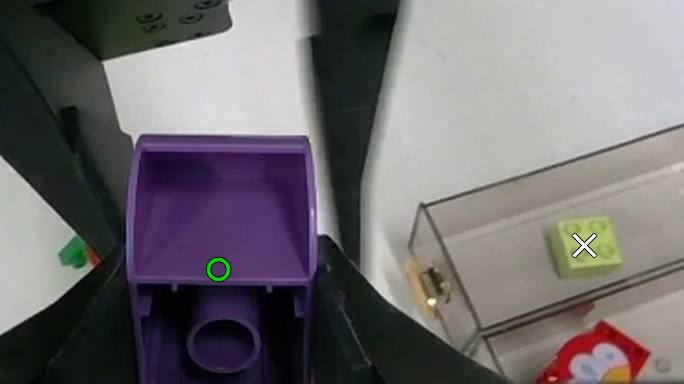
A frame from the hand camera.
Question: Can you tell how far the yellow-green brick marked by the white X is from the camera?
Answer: It's 44 cm away.

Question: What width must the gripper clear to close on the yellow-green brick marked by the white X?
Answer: About 4 cm, judging by the image.

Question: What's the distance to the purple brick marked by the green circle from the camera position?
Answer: Maybe 12 cm.

